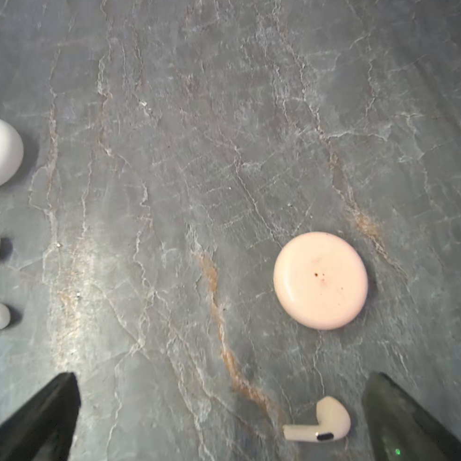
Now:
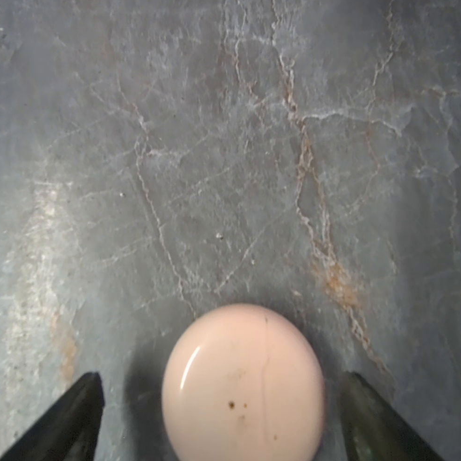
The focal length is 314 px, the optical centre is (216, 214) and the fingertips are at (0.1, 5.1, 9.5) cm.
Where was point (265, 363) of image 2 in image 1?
[331, 253]
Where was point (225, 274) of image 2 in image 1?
[296, 225]
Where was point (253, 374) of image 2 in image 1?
[325, 258]
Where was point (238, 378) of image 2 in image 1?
[317, 261]
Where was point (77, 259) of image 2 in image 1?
[210, 224]
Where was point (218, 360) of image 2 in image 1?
[304, 257]
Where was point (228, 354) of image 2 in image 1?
[309, 253]
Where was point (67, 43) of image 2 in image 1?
[187, 112]
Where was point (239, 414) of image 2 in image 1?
[320, 278]
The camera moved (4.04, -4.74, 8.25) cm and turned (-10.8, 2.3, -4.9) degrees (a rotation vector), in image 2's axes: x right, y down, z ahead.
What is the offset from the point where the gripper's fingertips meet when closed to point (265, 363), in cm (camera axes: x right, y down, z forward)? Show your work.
Same point in image 1: (331, 253)
Lens distortion: small
Without the rotation = (331, 253) rotated by (10.8, -2.3, 4.9) degrees = (315, 202)
Disparity in y = 202 − 363 = -161 px
Pixels from centre = 202 − 214 = -12 px
Depth = (focal length × move down − pixels from centre × move ahead) ÷ disparity = (314 × (-4.74) − (-12) × 8.25) ÷ (-161) = (-1488.36 − (-99)) ÷ (-161) = -1389.36 ÷ (-161) = 8.6 cm
Right of the camera ≈ 1.4 cm
Down from the camera ≈ 3.8 cm
Offset = (right, down, depth) − fingertips = (1.4, 3.8, 8.6) − (0.1, 5.1, 9.5) = (1.3, -1.3, -0.9) cm
Between the fingers? maybe
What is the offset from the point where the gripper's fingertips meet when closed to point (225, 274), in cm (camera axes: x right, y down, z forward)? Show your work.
Same point in image 1: (296, 225)
Lens distortion: small
Without the rotation = (296, 225) rotated by (10.8, -2.3, 4.9) degrees = (285, 172)
Disparity in y = 172 − 274 = -102 px
Pixels from centre = 172 − 214 = -42 px
Depth = (focal length × move down − pixels from centre × move ahead) ÷ disparity = (314 × (-4.74) − (-42) × 8.25) ÷ (-102) = (-1488.36 − (-346.5)) ÷ (-102) = -1141.86 ÷ (-102) = 11.2 cm
Right of the camera = (x − centre x) × depth ÷ focal length = (225 − 216) × 11.2 ÷ 314 = 0.3 cm
Down from the camera = (y − centre y) × depth ÷ focal length = (274 − 214) × 11.2 ÷ 314 = 2.1 cm
Offset = (right, down, depth) − fingertips = (0.3, 2.1, 11.2) − (0.1, 5.1, 9.5) = (0.2, -3.0, 1.7) cm
Between the fingers? no
